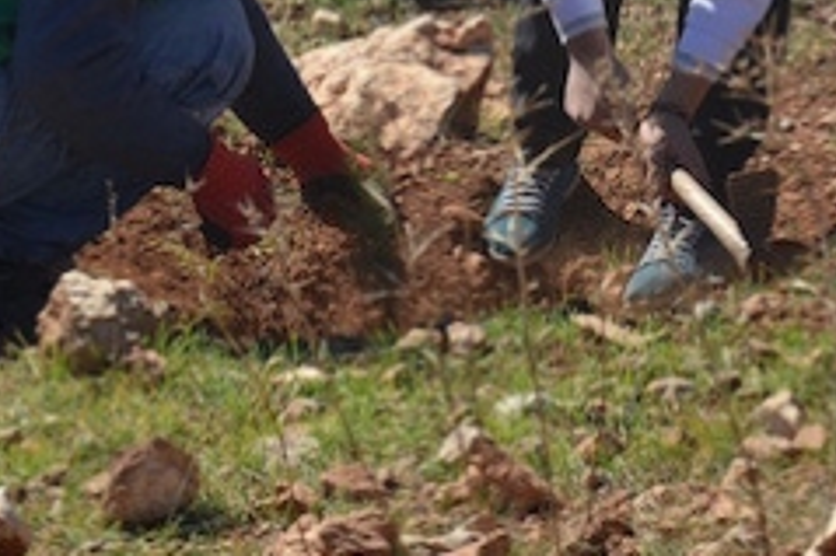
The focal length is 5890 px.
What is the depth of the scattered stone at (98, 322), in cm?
797.0
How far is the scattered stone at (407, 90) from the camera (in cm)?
968.2
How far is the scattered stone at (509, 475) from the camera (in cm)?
672.8
